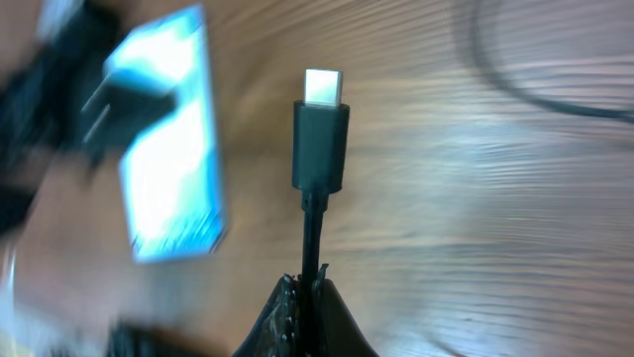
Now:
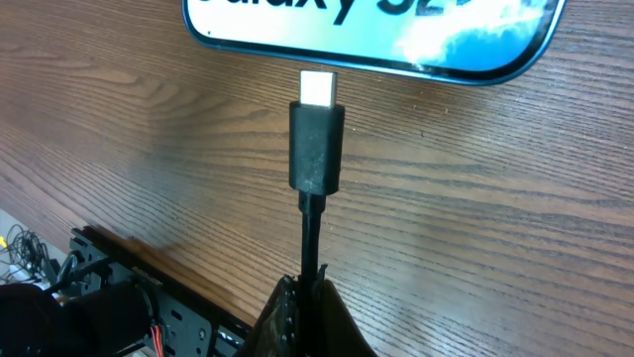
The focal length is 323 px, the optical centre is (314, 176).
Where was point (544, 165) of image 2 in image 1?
[376, 220]
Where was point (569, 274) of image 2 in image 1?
[405, 282]
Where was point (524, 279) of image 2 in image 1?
[385, 290]
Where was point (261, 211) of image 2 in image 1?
[233, 282]
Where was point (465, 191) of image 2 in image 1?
[342, 244]
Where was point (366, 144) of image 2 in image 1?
[284, 226]
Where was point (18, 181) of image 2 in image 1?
[63, 297]
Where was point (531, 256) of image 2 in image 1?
[385, 275]
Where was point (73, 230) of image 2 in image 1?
[109, 325]
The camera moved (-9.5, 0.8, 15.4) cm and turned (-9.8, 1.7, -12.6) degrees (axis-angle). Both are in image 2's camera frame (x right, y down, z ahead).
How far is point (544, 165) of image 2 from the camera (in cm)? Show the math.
In image 1: (376, 220)
Lens distortion: small
With the camera's turn undone = (376, 220) rotated by (9.8, -1.7, 12.6) degrees = (361, 176)
Parallax in x = 361 - 544 = -183 px
Pixels from centre = 361 - 314 = 47 px
Depth = (focal length · move right - pixels from centre · move ahead) / parallax = (323 · (-9.5) - 47 · 15.4) / (-183) = (-3068.5 - 723.8) / (-183) = -3792.3 / (-183) = 20.7 cm
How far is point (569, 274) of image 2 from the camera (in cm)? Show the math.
In image 1: (405, 282)
Lens distortion: small
With the camera's turn undone = (405, 282) rotated by (9.8, -1.7, 12.6) degrees = (373, 239)
Parallax in x = 373 - 569 = -196 px
Pixels from centre = 373 - 314 = 59 px
Depth = (focal length · move right - pixels from centre · move ahead) / parallax = (323 · (-9.5) - 59 · 15.4) / (-196) = (-3068.5 - 908.6) / (-196) = -3977.1 / (-196) = 20.3 cm
